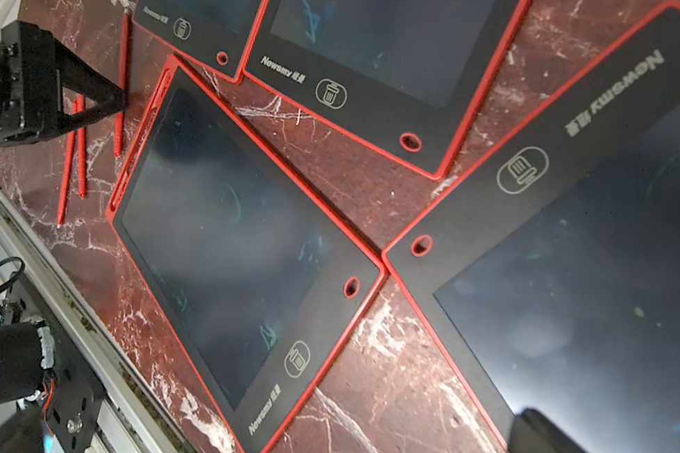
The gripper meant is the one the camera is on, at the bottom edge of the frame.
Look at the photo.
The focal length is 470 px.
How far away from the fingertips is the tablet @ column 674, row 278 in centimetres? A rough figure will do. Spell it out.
Fifteen centimetres.
